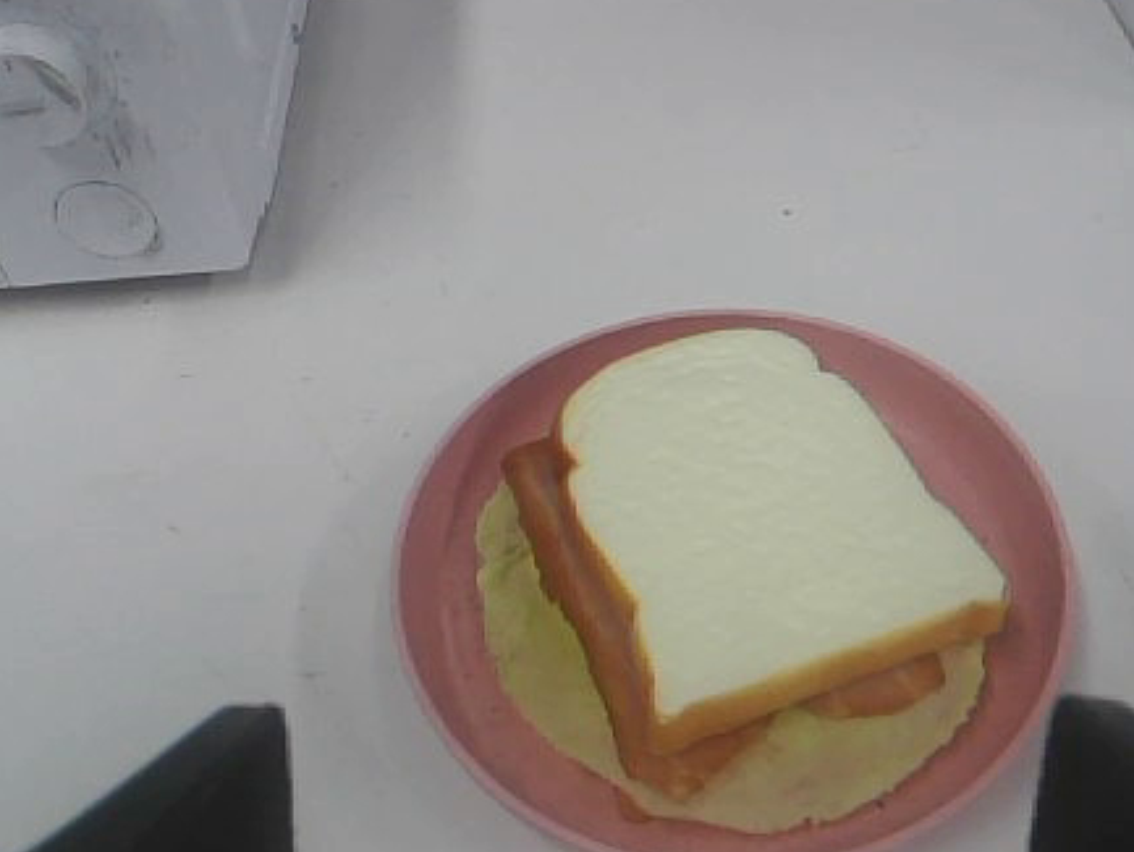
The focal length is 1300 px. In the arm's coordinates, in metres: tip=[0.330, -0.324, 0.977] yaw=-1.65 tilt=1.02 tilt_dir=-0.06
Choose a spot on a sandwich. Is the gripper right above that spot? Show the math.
Sandwich: pixel (739, 530)
Spot straight below the gripper: below the picture
Error right in the picture ≈ 0.021 m
Error up in the picture ≈ 0.165 m
Picture right, in the arm's axes = (cos(yaw), sin(yaw)) = (cos(-1.65), sin(-1.65)) = (-0.079, -0.997)
Picture up, in the arm's axes = (-sin(yaw), cos(yaw)) = (0.997, -0.079)
Move = error right × picture right + error up × picture up = 0.021 × (-0.079, -0.997) + 0.165 × (0.997, -0.079) = (0.163, -0.034) m
Target = tip + move = (0.330, -0.324) + (0.163, -0.034) = (0.493, -0.358) m
Distance to move = √(0.163² + (-0.034)²) = 0.167 m
Lined up (within 0.02 m)? 0.167 ≥ 0.02, so no
